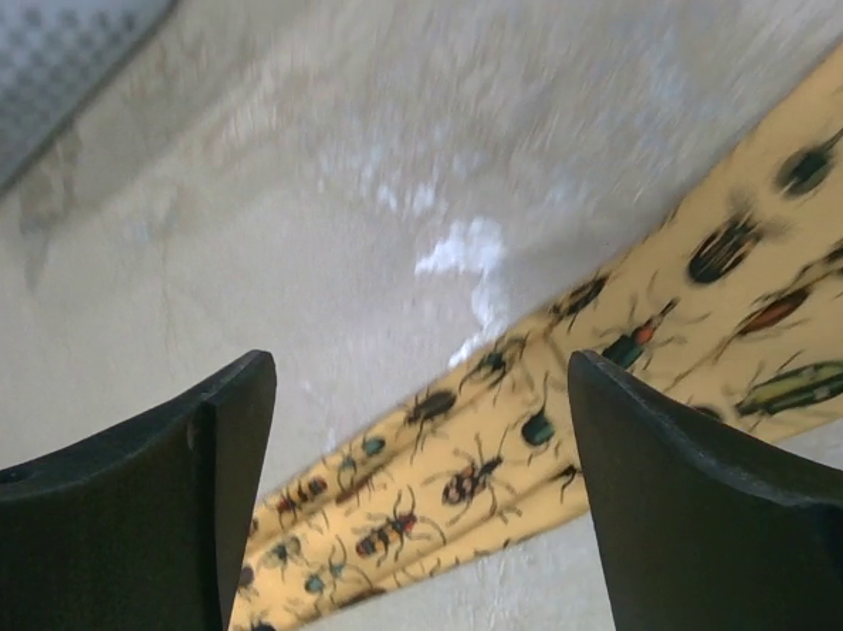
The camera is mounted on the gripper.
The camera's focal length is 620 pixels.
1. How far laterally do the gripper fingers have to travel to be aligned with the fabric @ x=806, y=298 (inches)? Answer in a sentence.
The sideways correction needed to align the end effector with the fabric @ x=806, y=298 is 4.0 in to the right.
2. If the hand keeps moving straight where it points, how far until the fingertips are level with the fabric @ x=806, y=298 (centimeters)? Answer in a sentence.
The along-axis distance from the fingertips to the fabric @ x=806, y=298 works out to 1.9 cm.
